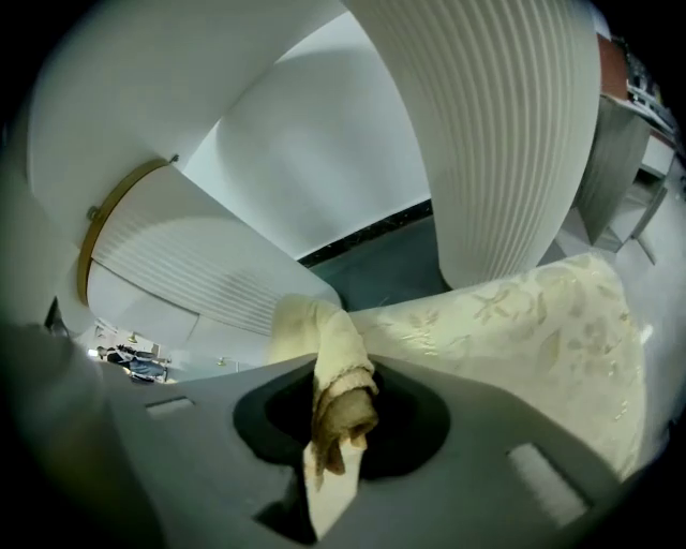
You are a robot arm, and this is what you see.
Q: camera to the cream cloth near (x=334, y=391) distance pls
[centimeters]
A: about 7 centimeters
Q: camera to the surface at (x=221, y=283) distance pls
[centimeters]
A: about 27 centimeters
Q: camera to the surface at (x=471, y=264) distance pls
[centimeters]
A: about 30 centimeters
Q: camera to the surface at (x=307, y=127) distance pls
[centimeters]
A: about 36 centimeters
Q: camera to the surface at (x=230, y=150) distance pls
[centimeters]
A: about 38 centimeters
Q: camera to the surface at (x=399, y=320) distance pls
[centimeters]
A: about 12 centimeters
